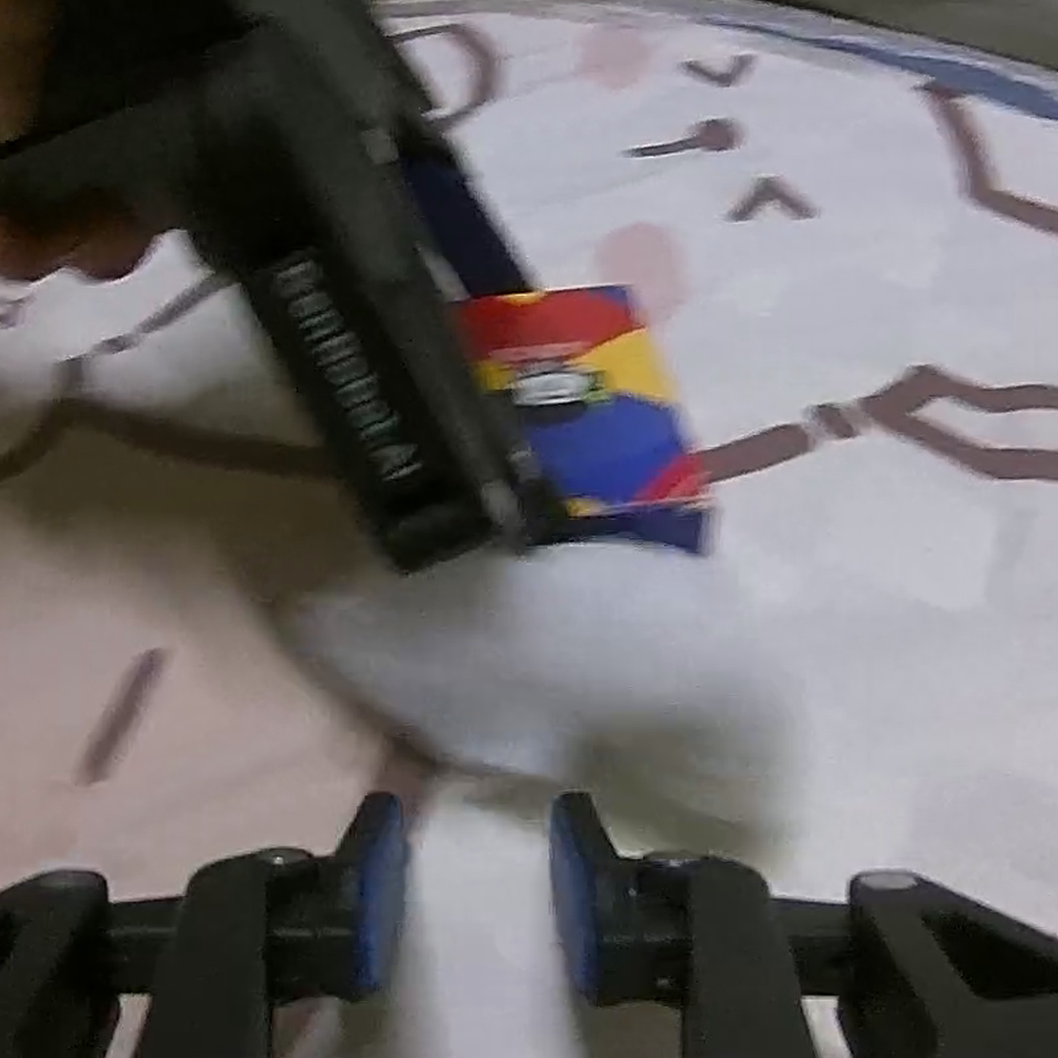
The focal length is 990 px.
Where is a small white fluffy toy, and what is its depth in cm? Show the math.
Pixel: (613, 670)
Edges: (523, 776), (569, 546)
Span in pixels = √((569 - 523)² + (776 - 546)²) = 235 px
Actual span ≈ 4.3 cm
Depth = focal length × actual span / span in pixels = 990 × 4.3 / 235 = 18.1 cm
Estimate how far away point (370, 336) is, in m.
0.137
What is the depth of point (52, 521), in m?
0.248
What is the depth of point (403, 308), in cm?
14.3
